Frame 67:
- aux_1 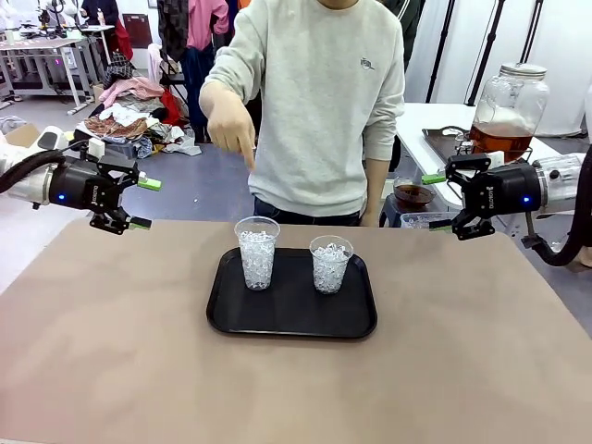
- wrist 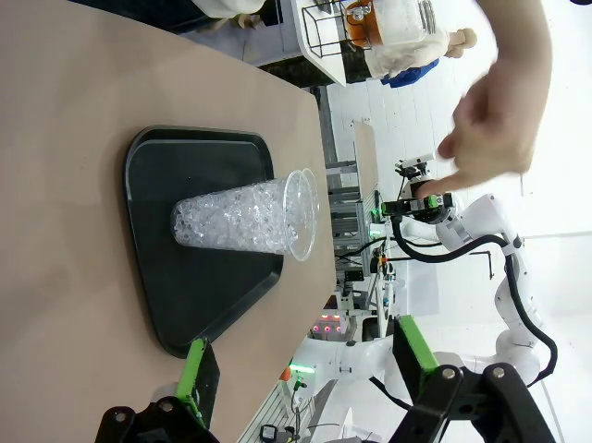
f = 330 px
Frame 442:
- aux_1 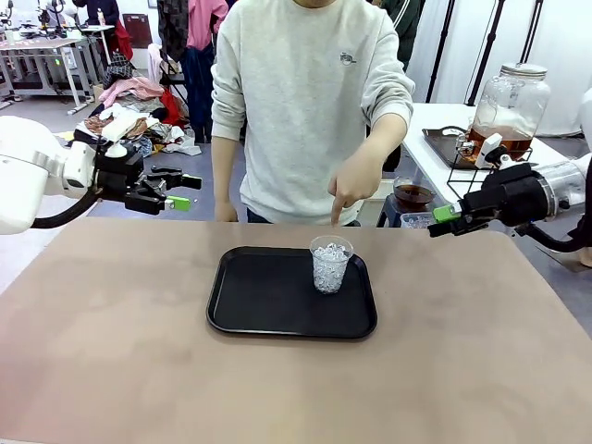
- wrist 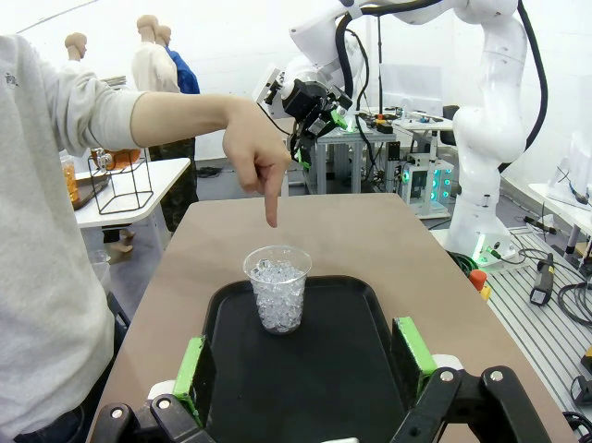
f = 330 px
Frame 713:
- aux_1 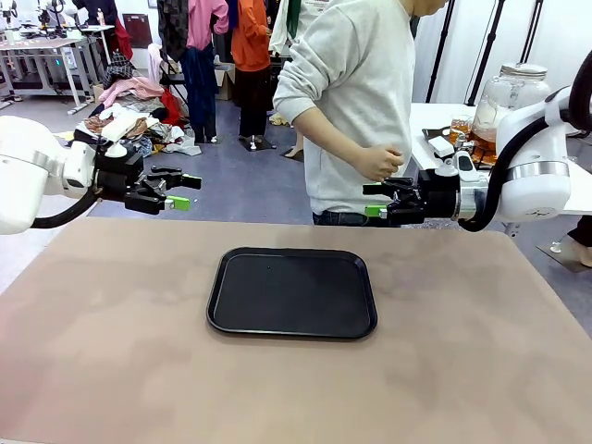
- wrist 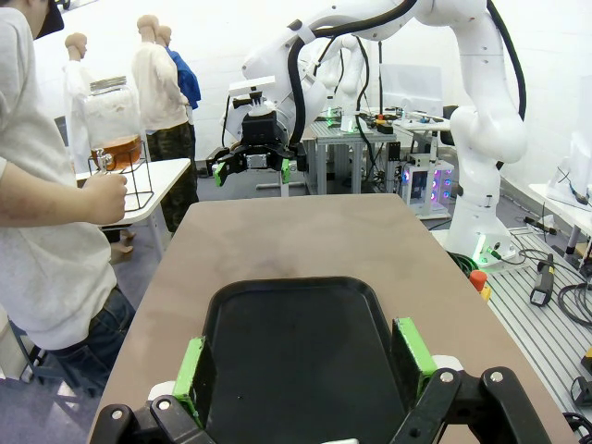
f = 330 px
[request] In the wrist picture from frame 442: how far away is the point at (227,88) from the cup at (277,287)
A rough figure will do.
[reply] 3.98 m
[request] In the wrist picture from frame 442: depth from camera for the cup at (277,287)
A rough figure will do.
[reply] 0.41 m
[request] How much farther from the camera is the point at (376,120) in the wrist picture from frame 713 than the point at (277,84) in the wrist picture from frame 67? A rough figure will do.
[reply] 1.85 m
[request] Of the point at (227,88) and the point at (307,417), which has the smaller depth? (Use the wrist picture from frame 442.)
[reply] The point at (307,417)
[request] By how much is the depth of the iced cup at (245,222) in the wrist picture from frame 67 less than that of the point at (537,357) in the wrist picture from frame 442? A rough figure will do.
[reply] 0.22 m
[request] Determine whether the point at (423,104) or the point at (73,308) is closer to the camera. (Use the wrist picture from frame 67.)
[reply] The point at (73,308)
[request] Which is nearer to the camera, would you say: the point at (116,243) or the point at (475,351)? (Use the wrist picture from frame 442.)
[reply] The point at (475,351)
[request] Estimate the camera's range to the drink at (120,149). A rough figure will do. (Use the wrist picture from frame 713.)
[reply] 0.77 m
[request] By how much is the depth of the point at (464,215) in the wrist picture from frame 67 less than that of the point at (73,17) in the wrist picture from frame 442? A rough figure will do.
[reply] 2.08 m
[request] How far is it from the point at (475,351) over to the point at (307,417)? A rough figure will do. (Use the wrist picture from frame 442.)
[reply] 0.26 m
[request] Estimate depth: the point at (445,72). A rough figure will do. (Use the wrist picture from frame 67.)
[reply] 3.54 m
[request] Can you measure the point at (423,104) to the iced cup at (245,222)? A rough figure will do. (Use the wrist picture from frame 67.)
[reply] 4.16 m
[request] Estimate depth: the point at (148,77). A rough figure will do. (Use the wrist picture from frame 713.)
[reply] 1.84 m
